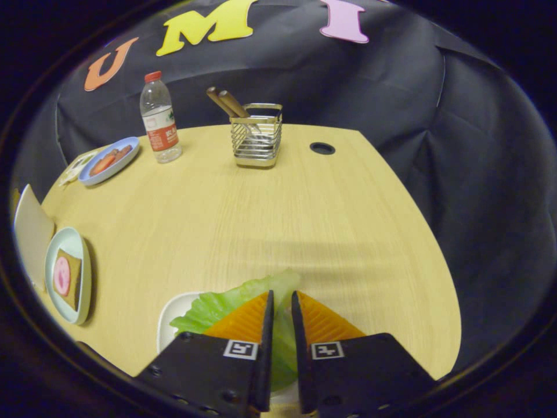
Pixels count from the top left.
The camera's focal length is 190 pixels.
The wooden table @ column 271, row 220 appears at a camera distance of 0.239 meters.
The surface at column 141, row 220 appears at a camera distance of 0.232 meters.
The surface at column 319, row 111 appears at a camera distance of 0.563 meters.
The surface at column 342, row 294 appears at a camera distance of 0.164 meters.
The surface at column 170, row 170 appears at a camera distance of 0.324 meters.
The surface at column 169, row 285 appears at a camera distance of 0.161 meters.
